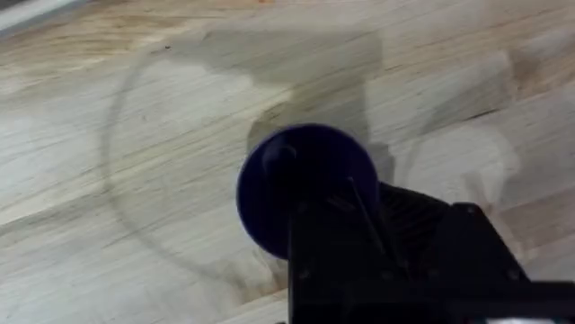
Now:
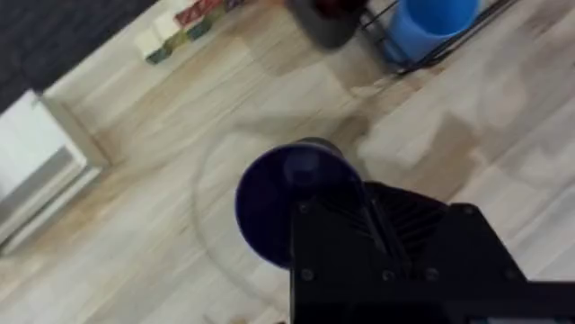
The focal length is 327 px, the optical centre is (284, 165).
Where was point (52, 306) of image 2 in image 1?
[27, 163]
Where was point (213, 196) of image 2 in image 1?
[334, 84]
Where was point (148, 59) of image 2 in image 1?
out of view
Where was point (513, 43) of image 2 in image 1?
out of view
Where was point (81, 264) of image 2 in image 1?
[90, 113]
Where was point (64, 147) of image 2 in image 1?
out of view
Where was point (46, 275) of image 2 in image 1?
[26, 111]
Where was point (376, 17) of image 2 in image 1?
out of view
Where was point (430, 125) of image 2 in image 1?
out of view
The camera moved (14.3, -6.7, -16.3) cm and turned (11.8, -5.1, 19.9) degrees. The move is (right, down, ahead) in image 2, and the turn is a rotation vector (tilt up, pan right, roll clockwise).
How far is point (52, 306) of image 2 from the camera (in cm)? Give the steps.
In image 1: (27, 163)
Lens distortion: small
With the camera's turn undone = (27, 163) rotated by (-11.8, 5.1, -19.9) degrees = (86, 310)
Disparity in x = 86 - 52 = 34 px
Pixels from centre = 86 - 284 = -198 px
Depth = (focal length * move right - pixels from centre * move ahead) / disparity = (327 * 14.3 - (-198) * (-16.3)) / 34 = (4676.1 - 3227.4) / 34 = 1448.7 / 34 = 42.6 cm
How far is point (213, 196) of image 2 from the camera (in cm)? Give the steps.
In image 1: (334, 84)
Lens distortion: small
With the camera's turn undone = (334, 84) rotated by (-11.8, 5.1, -19.9) degrees = (343, 134)
Disparity in x = 343 - 213 = 130 px
Pixels from centre = 343 - 284 = 59 px
Depth = (focal length * move right - pixels from centre * move ahead) / disparity = (327 * 14.3 - 59 * (-16.3)) / 130 = (4676.1 - (-961.7)) / 130 = 5637.8 / 130 = 43.4 cm
